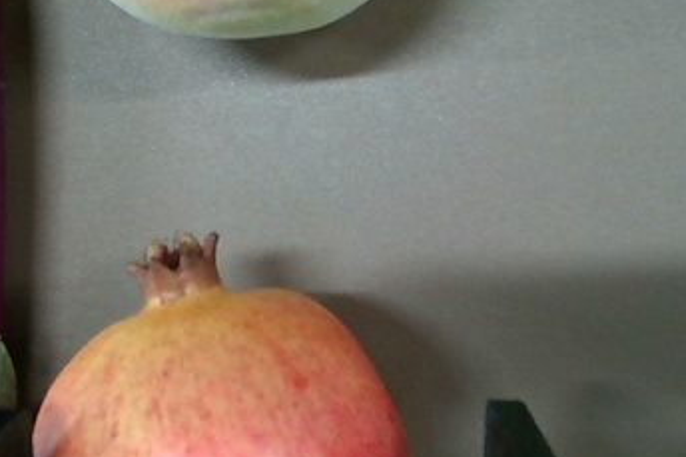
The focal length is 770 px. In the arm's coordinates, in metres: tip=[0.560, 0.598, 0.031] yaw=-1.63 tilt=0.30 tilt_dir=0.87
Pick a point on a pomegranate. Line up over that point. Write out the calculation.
Pomegranate: at (228, 452)
Where the gripper would land: (265, 417)
Offset right in the picture: about 0.004 m
Offset up in the picture: about 0.003 m
Picture right, in the arm's axes = (cos(yaw), sin(yaw)) = (cos(-1.63), sin(-1.63)) = (-0.059, -0.998)
Picture up, in the arm's axes = (-sin(yaw), cos(yaw)) = (0.998, -0.059)
Move = offset right * picture right + offset up * picture up = 0.004 * (-0.059, -0.998) + 0.003 * (0.998, -0.059) = (0.003, -0.004) m
New position = tip + move = (0.560, 0.598) + (0.003, -0.004) = (0.563, 0.594) m
Distance to move = sqrt(0.003^2 + (-0.004)^2) = 0.005 m
Lined up to begin with (within 0.02 m)? 0.005 < 0.02, so yes
